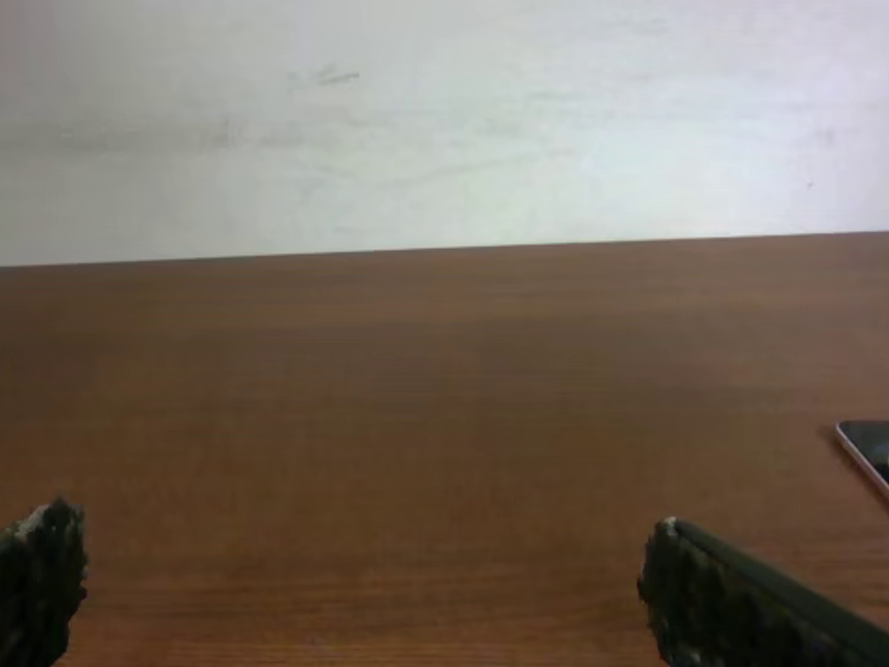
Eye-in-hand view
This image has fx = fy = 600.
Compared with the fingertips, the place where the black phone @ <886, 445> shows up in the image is higher.
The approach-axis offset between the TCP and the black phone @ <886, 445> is 20.7 cm.
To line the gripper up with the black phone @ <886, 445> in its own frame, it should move 29.2 cm right and 13.4 cm down.
